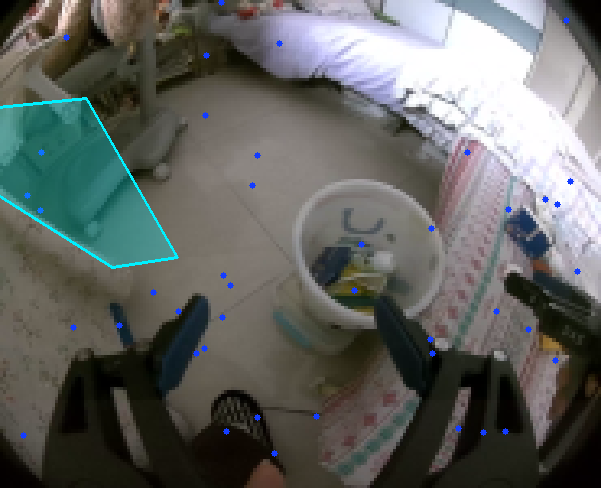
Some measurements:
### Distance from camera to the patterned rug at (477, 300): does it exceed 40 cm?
No.

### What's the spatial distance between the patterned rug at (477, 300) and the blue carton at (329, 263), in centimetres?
21.9 cm.

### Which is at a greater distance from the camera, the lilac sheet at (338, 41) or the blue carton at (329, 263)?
The lilac sheet.

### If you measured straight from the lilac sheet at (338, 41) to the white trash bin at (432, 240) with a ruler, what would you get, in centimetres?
70.6 cm.

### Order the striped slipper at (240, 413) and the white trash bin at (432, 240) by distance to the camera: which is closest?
The white trash bin.

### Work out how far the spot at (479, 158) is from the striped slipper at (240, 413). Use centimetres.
70.3 cm.

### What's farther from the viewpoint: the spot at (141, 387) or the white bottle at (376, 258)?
The white bottle at (376, 258).

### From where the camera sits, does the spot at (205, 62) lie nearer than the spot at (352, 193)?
No.

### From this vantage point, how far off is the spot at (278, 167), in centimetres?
71.3 cm.

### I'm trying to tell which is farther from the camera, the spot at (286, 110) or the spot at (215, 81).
The spot at (215, 81).

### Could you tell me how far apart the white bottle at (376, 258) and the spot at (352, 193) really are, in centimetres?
11.4 cm.

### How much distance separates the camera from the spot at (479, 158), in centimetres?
33.5 cm.

